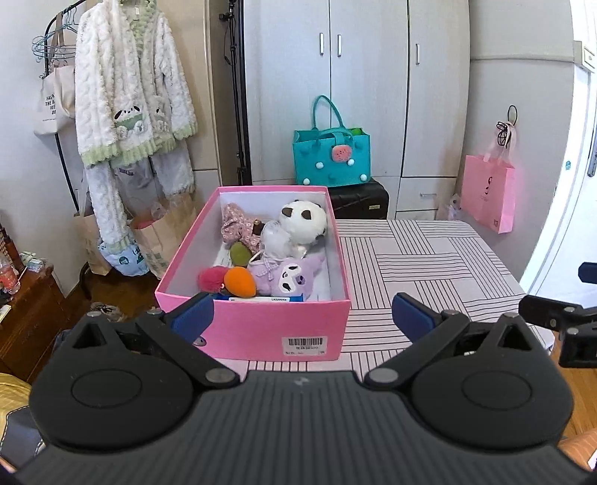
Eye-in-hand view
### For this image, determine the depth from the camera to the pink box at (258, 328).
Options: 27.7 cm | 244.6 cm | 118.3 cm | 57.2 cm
27.7 cm

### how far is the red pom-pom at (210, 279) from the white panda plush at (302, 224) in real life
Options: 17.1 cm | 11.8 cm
17.1 cm

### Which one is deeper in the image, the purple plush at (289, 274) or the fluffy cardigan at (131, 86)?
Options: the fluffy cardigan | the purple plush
the fluffy cardigan

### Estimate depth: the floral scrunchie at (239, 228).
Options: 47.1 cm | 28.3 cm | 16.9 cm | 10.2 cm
47.1 cm

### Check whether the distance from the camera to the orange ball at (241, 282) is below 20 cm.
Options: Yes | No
No

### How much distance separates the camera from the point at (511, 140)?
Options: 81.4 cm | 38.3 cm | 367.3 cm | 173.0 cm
81.4 cm

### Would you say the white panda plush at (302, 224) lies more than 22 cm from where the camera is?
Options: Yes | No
Yes

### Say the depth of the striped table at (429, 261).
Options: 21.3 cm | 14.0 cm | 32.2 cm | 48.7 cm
48.7 cm

